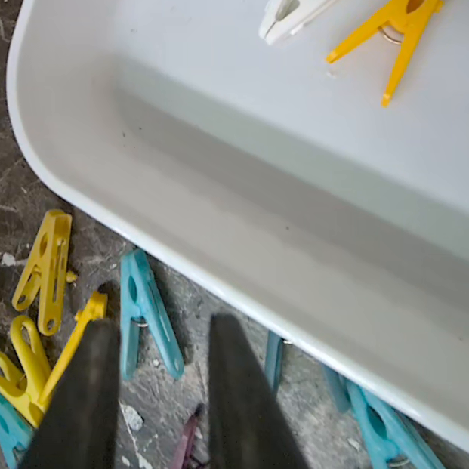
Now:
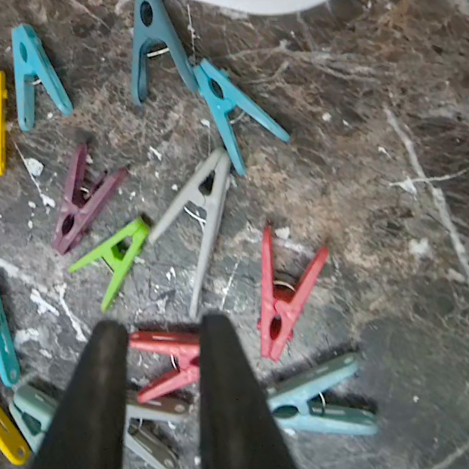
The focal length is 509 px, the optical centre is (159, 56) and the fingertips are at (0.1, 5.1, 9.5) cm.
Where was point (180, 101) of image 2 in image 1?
[321, 404]
